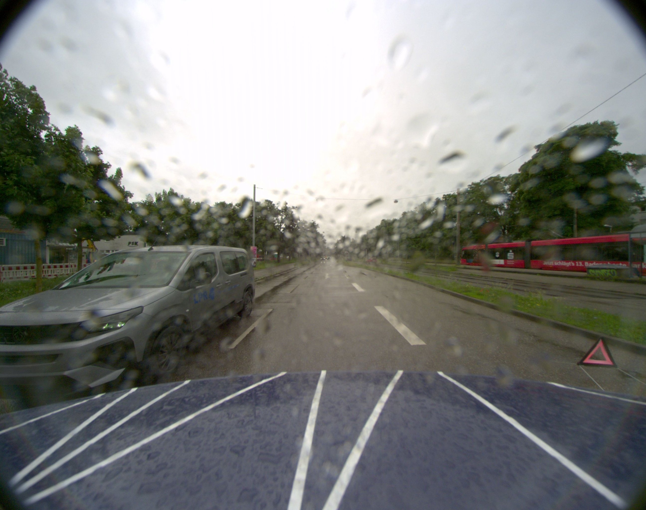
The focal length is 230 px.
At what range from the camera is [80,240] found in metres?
15.6

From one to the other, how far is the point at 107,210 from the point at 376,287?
1958 centimetres

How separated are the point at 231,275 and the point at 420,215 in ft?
261

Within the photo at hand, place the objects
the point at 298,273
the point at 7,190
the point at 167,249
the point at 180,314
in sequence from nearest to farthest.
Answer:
the point at 180,314 → the point at 7,190 → the point at 298,273 → the point at 167,249

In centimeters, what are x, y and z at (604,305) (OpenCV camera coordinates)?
(968, 165, 783)

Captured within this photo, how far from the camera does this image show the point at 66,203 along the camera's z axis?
7.39 m

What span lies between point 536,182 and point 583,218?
7171mm

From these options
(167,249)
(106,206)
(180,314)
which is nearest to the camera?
(180,314)

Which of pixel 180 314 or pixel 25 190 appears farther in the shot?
pixel 25 190

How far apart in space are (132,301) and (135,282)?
1.88 metres

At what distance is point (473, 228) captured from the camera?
174ft

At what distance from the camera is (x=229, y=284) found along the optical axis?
4.87 meters

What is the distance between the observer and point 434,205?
70.8 meters

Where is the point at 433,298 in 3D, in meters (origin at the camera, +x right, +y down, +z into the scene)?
(4.10, 1.54, 8.55)

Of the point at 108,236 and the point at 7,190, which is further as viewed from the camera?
the point at 108,236

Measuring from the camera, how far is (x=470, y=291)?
27.2 feet

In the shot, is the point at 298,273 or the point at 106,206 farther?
the point at 298,273

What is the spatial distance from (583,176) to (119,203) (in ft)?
162

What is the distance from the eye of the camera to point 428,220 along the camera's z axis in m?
68.4

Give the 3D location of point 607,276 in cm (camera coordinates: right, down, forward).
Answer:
(1676, 113, 1339)

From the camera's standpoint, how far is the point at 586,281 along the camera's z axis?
14251 millimetres

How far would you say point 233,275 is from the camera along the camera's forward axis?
514 centimetres

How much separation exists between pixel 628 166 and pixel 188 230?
2017 inches
